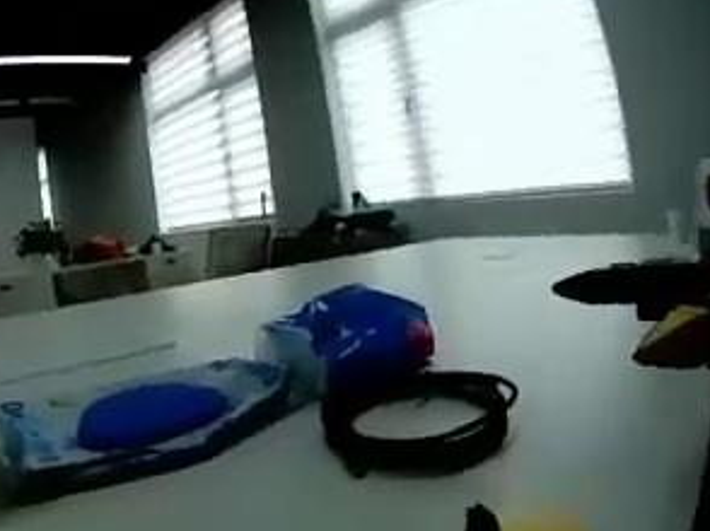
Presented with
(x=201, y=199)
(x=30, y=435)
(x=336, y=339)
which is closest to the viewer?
(x=30, y=435)

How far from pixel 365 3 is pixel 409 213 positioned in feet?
4.093

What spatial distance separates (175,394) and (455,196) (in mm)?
2379

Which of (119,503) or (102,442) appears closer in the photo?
(119,503)

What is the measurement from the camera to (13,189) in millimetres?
4296

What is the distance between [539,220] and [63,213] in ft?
15.293

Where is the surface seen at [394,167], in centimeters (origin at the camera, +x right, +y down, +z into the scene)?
(23.9, -53.8, 285.2)

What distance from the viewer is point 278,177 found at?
3.367 m

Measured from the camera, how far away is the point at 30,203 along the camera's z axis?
174.13 inches

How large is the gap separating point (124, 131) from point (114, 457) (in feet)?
16.803

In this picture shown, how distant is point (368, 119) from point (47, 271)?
7.004 feet

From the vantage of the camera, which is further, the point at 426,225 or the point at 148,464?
the point at 426,225

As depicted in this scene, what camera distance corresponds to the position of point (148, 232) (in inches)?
181.37

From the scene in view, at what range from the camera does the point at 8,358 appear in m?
0.545

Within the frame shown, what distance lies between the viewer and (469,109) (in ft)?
8.177

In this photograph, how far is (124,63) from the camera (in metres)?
4.267

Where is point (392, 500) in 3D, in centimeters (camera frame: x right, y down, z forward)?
(2.5, 11.4, 23.6)

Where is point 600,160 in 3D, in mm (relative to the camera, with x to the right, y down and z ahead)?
(1145, -453, 2102)

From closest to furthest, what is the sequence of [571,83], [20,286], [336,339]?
[336,339], [571,83], [20,286]

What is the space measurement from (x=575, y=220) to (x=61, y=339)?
213.5 centimetres

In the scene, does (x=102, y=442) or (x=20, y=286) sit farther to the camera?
(x=20, y=286)

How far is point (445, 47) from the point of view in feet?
8.199

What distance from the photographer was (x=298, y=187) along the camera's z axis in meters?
3.245
